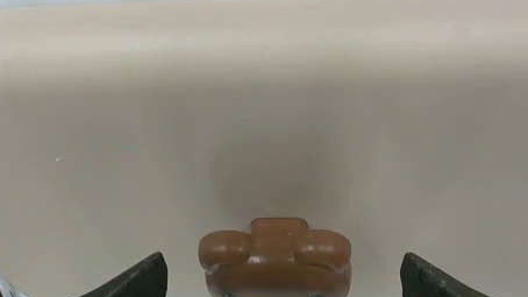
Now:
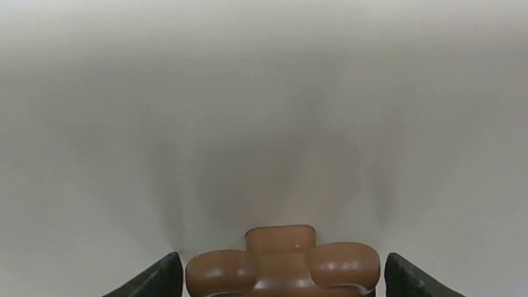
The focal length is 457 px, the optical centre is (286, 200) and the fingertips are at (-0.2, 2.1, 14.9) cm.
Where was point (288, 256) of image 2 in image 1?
[278, 241]
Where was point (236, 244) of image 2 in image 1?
[243, 229]
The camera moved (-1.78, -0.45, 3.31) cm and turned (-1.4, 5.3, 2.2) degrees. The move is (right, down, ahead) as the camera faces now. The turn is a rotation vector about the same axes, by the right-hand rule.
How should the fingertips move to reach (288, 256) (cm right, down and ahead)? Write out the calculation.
In image 1: (278, 241)
Lens distortion: small
Corrected for the turn = (278, 241) rotated by (1.4, -5.3, -2.2) degrees = (237, 231)
Shift in x = 237 - 288 = -51 px
Pixels from centre = 237 - 286 = -49 px
Depth = (focal length × move right - pixels from centre × move ahead) / shift = (457 × (-1.78) - (-49) × 3.31) / (-51) = (-813.46 - (-162.19)) / (-51) = -651.27 / (-51) = 12.8 cm
Right of the camera = (x - centre x) × depth / focal length = (288 - 286) × 12.8 / 457 = 0.1 cm
Down from the camera = (y - centre y) × depth / focal length = (256 - 200) × 12.8 / 457 = 1.6 cm
From the fingertips = (right, down, depth) - fingertips = (0.1, 1.6, 12.8) - (-0.2, 2.1, 14.9) = (0.3, -0.5, -2.1) cm
Between the fingers? no
